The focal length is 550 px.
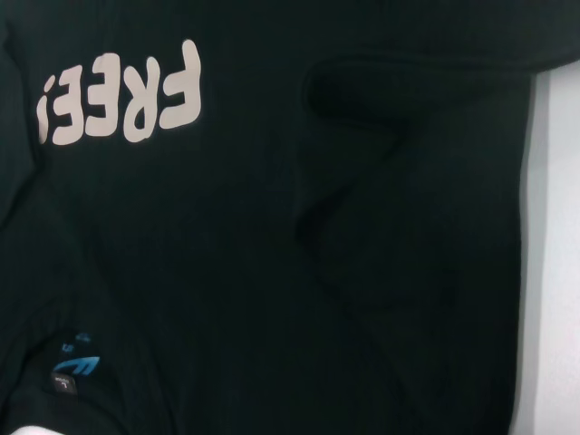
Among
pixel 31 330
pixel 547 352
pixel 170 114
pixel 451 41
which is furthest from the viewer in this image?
pixel 31 330

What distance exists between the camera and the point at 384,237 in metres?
0.22

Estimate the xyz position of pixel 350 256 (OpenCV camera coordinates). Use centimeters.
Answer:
(2.3, 1.6, 23.2)

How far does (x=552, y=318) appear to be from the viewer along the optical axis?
0.18 meters

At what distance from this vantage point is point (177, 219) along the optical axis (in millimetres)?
303

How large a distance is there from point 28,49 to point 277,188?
29.8cm

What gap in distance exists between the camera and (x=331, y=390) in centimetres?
22.6

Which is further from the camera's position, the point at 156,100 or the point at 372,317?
the point at 156,100

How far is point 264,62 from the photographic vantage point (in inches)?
10.93

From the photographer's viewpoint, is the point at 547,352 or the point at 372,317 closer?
the point at 547,352

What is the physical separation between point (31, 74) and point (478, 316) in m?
0.39

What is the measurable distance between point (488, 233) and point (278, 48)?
0.14m

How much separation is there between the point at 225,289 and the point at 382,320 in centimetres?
8.7

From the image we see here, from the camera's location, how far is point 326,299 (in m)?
0.24

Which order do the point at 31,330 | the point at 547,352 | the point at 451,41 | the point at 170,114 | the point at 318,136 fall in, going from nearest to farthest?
the point at 547,352
the point at 451,41
the point at 318,136
the point at 170,114
the point at 31,330

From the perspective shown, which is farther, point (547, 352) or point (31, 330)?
point (31, 330)

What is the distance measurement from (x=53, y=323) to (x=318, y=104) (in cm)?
23.0

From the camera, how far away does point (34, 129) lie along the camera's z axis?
0.41 meters

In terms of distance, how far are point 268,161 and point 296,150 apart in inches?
0.70

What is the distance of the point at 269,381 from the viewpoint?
0.805 ft

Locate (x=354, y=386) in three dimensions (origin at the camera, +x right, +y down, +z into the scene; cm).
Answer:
(2.4, 6.7, 22.0)

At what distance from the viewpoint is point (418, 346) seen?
20.9 centimetres

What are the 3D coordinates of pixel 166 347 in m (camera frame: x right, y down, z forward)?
(-0.067, 0.067, 0.288)
